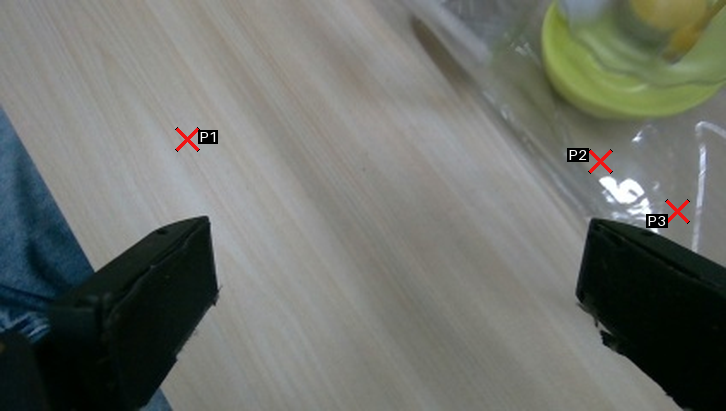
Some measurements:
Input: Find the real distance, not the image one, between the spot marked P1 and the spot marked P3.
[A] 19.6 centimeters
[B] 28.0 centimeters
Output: [B]
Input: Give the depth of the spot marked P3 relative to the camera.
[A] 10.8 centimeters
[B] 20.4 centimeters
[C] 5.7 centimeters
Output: [B]
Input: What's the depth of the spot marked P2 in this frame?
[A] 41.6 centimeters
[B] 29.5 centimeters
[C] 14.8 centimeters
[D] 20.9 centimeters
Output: [D]
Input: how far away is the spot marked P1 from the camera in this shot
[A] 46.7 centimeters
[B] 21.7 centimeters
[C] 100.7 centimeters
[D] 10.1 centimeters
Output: [B]
